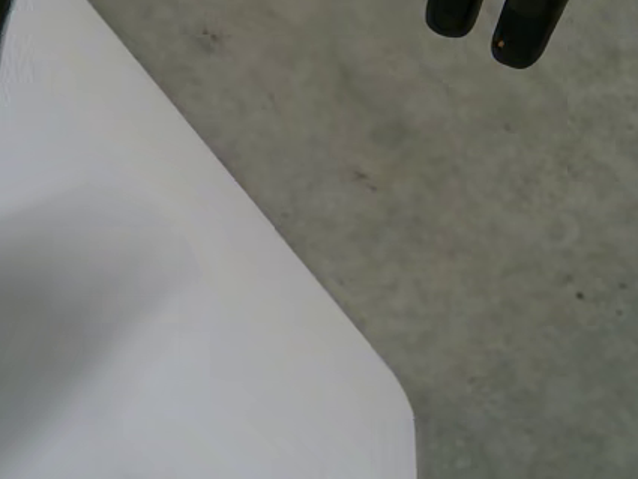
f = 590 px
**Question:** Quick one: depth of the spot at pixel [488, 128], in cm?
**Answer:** 57.2 centimetres

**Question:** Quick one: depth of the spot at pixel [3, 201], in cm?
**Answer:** 31.0 centimetres

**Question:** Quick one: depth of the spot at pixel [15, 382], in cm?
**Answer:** 25.8 centimetres

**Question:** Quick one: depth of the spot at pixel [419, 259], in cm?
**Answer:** 62.9 centimetres

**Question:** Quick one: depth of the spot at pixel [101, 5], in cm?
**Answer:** 57.1 centimetres

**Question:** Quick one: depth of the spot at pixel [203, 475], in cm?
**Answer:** 32.8 centimetres

